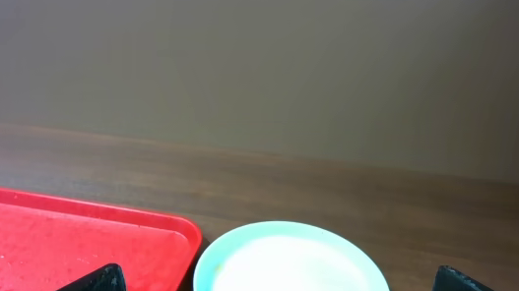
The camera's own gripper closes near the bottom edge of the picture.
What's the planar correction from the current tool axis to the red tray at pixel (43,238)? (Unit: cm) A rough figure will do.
left 27 cm, down 15 cm
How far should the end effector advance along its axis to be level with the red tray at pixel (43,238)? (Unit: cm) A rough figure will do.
21 cm
